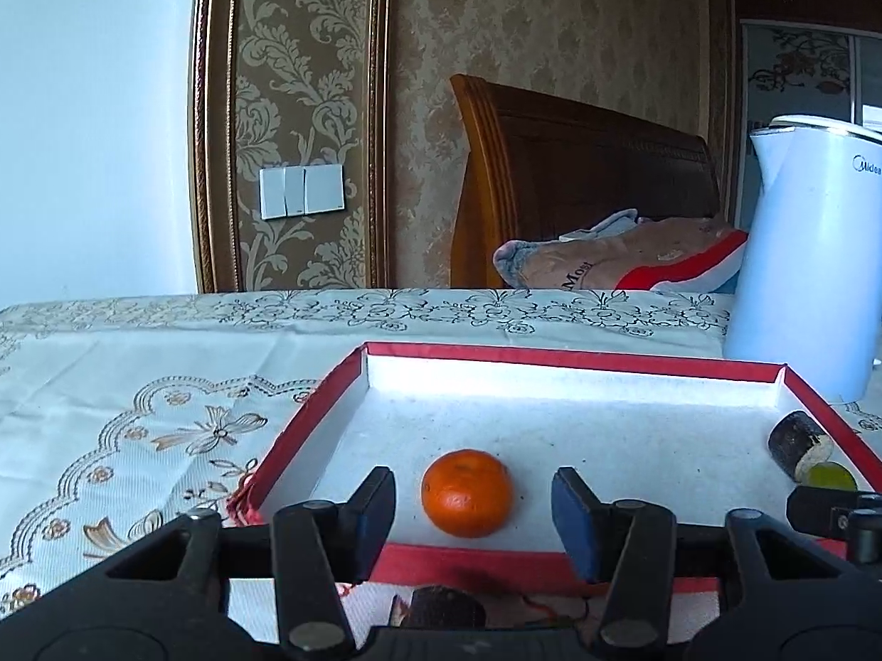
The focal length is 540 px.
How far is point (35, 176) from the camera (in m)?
0.594
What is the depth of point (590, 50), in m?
1.538
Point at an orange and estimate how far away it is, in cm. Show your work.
Position in the image: (465, 492)
Endpoints: (421, 493), (511, 493)
Size in pixels = 511 − 421 = 90 px
True size ≈ 4.0 cm
Depth = focal length × true size ÷ size in pixels = 540 × 4.0 ÷ 90 = 24.0 cm
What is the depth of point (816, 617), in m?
0.055
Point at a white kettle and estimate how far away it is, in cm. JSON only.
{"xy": [813, 303], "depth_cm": 36.5}
